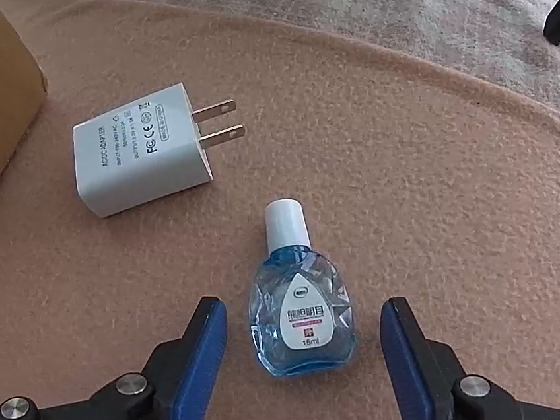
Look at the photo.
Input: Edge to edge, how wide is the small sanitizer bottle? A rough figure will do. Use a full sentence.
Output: The small sanitizer bottle has a width of 0.03 meters.
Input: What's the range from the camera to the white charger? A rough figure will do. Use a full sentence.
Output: The white charger sits 0.13 meters from the camera.
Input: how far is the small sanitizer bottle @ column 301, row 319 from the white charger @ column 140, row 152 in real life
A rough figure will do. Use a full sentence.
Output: Measured point to point, the white charger @ column 140, row 152 and the small sanitizer bottle @ column 301, row 319 are 0.08 meters apart.
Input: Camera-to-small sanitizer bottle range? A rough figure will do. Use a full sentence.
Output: The small sanitizer bottle is at a depth of 0.11 meters.
